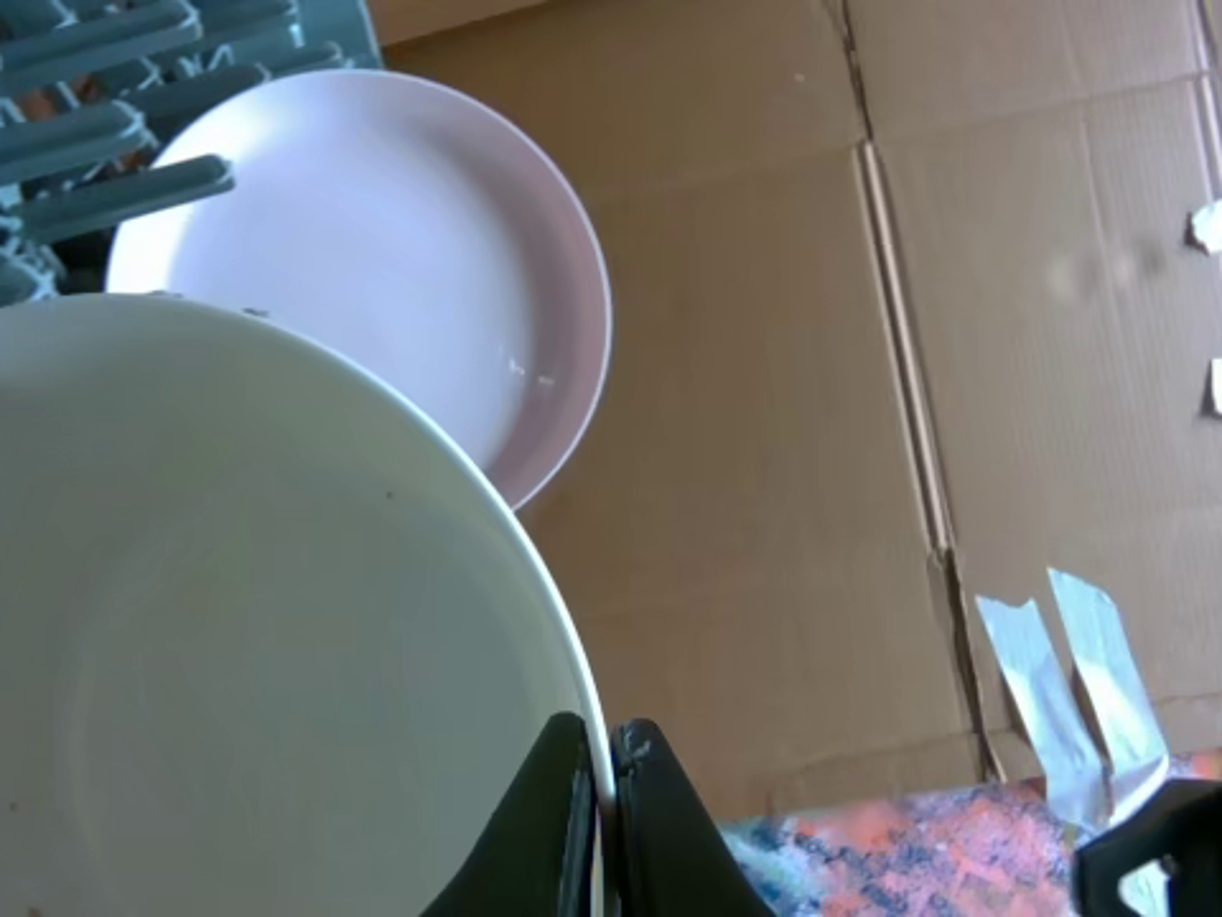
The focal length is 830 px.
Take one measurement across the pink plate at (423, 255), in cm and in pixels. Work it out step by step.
Actual size ≈ 17.6 cm
Edges: (180, 135), (607, 363)
Size in the image = √((607 − 180)² + (363 − 135)²) = 484 px
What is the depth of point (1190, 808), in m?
0.234
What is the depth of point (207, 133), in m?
0.297
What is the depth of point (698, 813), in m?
0.069
